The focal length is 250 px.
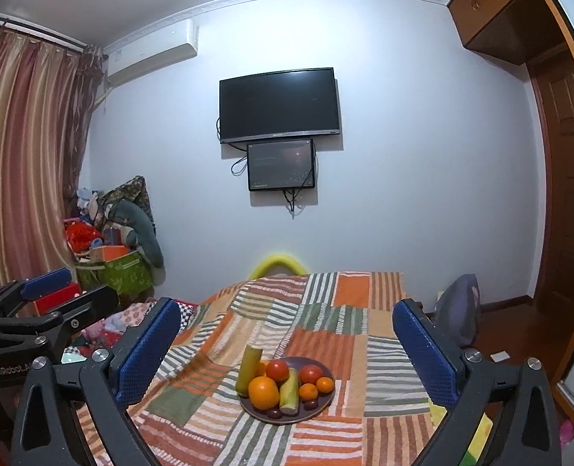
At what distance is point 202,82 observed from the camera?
4.866 feet

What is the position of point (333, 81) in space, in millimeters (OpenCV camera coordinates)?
(278, -907, 1316)

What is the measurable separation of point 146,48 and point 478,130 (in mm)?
2510

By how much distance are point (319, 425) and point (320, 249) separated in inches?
49.86

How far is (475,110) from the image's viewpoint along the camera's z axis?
1260 millimetres

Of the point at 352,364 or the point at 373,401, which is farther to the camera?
the point at 352,364

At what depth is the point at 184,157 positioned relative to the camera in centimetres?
158.9

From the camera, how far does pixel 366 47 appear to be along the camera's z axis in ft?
4.27

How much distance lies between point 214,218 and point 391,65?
1569 mm

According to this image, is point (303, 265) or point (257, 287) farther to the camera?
point (303, 265)

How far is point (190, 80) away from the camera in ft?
4.89

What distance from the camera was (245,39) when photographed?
138.8 centimetres

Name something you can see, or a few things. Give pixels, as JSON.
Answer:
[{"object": "whole striped curtain", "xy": [16, 156]}]

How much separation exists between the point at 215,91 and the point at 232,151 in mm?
460

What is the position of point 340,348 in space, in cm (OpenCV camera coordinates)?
(13.5, 28.8, 58.1)

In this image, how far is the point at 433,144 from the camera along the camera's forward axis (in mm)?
1363

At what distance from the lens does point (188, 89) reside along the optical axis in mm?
1504
